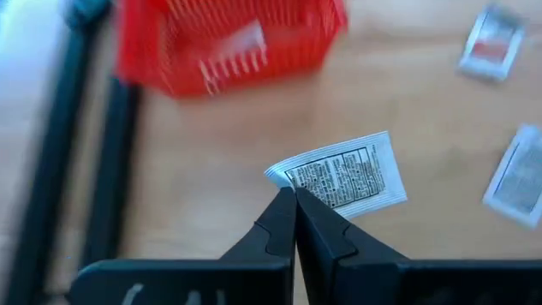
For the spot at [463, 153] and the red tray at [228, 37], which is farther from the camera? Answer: The red tray at [228, 37] is more distant.
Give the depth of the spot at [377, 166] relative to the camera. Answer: Roughly 11.8 cm.
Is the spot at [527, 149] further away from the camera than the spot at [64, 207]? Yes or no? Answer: no
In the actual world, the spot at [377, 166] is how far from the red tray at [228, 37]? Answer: About 18.5 cm, straight-line.
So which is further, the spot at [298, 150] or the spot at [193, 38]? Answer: The spot at [193, 38] lies farther out.
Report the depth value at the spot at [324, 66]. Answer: 22.0 cm or so.
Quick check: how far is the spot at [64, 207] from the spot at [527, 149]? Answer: Approximately 33.5 cm.
